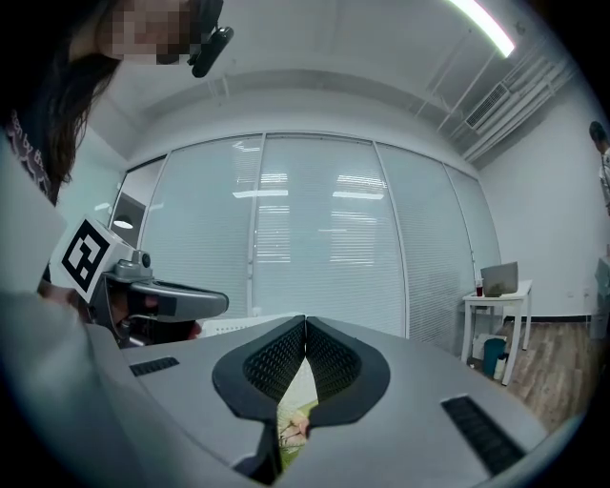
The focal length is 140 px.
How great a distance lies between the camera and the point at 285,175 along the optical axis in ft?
3.404

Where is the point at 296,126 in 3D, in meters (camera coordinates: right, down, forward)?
(-0.088, -1.144, 1.155)

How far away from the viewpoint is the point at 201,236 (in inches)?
34.98

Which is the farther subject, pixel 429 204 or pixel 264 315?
pixel 429 204

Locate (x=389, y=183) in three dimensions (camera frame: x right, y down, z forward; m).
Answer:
(0.724, -0.534, 1.093)

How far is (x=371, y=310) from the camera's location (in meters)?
0.876

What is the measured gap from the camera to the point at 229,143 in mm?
1076

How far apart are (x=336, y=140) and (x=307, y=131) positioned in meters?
0.292

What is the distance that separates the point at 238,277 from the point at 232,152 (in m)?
1.057

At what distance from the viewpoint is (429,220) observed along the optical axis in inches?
41.66

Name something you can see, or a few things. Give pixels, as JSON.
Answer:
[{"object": "flowers", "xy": [293, 429]}]

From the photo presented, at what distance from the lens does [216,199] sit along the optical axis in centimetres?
95.3

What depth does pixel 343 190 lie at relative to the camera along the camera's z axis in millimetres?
1047

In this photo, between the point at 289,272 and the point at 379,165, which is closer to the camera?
the point at 289,272

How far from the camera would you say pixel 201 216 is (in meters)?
0.918

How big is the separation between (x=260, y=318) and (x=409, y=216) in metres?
1.282

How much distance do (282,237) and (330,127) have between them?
3.986 feet

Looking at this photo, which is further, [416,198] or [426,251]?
[416,198]
